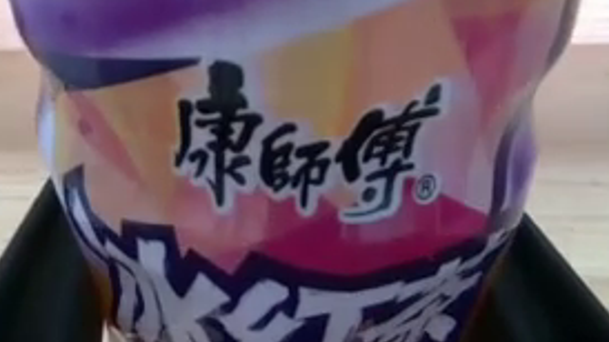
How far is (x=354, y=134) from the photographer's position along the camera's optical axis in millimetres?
68

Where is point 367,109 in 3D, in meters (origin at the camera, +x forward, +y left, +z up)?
(0.067, -0.006, 0.006)

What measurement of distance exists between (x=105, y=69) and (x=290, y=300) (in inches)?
1.23

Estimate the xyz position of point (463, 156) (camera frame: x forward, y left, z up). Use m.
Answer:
(0.074, -0.015, 0.001)

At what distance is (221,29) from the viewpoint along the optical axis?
0.062m

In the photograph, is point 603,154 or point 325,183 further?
point 603,154

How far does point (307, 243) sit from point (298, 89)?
17mm

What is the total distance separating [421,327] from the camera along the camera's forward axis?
0.285 ft

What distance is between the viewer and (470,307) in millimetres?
91

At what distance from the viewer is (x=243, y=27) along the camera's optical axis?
0.202ft

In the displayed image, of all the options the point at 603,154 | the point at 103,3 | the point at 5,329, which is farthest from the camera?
the point at 603,154

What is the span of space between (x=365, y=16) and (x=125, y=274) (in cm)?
4.0

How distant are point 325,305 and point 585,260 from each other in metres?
0.262

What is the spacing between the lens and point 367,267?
7.7cm

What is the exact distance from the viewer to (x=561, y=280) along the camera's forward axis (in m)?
0.094

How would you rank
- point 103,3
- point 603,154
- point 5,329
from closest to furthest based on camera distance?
point 103,3, point 5,329, point 603,154

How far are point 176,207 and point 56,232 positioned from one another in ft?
0.106

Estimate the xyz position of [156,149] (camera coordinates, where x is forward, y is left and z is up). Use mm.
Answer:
(69, 14, 2)

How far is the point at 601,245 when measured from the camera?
32.3cm

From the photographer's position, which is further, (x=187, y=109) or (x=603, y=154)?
(x=603, y=154)

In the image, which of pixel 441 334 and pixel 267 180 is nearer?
pixel 267 180

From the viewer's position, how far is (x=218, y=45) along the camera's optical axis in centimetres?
6.2
